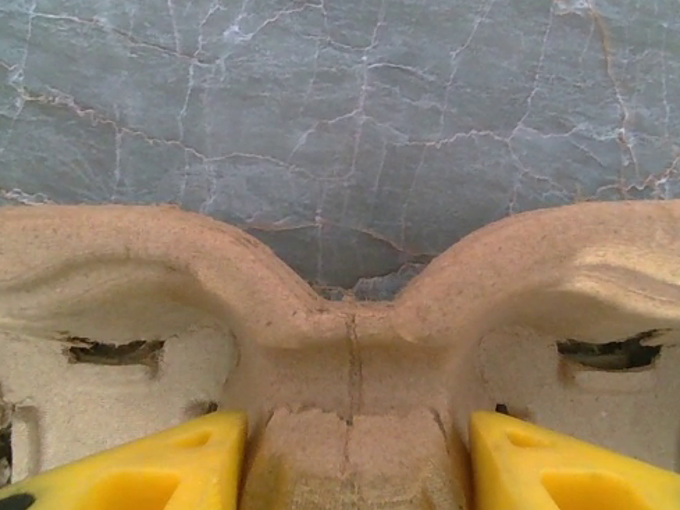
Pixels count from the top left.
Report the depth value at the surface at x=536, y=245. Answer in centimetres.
About 7.8 cm.
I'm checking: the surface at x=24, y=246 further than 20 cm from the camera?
No.
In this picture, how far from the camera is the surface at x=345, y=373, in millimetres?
About 82 mm.
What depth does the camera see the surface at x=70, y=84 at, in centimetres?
About 14.3 cm.
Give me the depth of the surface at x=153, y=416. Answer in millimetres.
About 119 mm.
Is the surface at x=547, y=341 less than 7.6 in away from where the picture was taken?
Yes.
